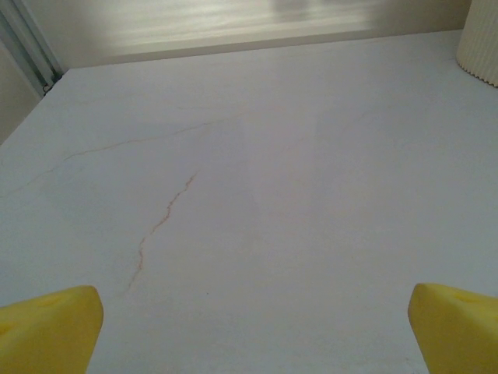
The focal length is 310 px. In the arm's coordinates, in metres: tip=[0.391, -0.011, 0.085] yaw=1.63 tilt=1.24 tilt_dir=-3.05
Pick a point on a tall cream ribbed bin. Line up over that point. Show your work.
Tall cream ribbed bin: pixel (478, 48)
Spot straight below the gripper: (267, 367)
Offset right in the image ≈ 0.205 m
Offset up in the image ≈ 0.247 m
Image right, in the arm's axes = (cos(yaw), sin(yaw)) = (cos(1.63), sin(1.63)) = (-0.059, 0.998)
Image up, in the arm's axes = (-sin(yaw), cos(yaw)) = (-0.998, -0.059)
Move = offset right · image right + offset up · image up = 0.205 · (-0.059, 0.998) + 0.247 · (-0.998, -0.059) = (-0.259, 0.190) m
Target = tip + move = (0.391, -0.011) + (-0.259, 0.190) = (0.132, 0.179) m
Length of the move = √((-0.259)² + 0.190²) = 0.321 m
Already lined up (within 0.02 m)? 0.321 ≥ 0.02, so no
